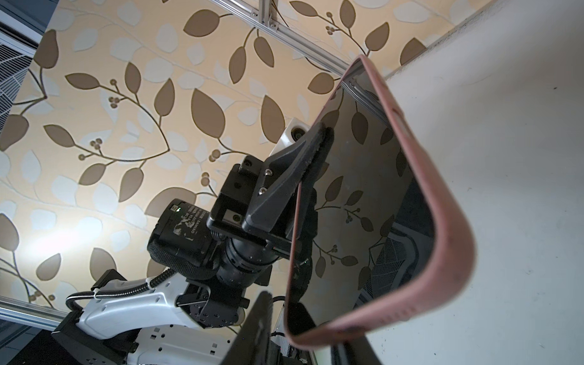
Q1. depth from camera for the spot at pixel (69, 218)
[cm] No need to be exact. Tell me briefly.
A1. The depth is 65 cm.

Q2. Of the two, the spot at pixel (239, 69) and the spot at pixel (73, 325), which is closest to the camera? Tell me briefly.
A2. I'd say the spot at pixel (73, 325).

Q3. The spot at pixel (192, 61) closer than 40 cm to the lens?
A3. nope

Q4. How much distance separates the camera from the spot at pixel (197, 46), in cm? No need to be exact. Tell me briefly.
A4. Looks like 69 cm.

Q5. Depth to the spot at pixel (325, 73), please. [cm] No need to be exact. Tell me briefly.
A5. 76 cm.

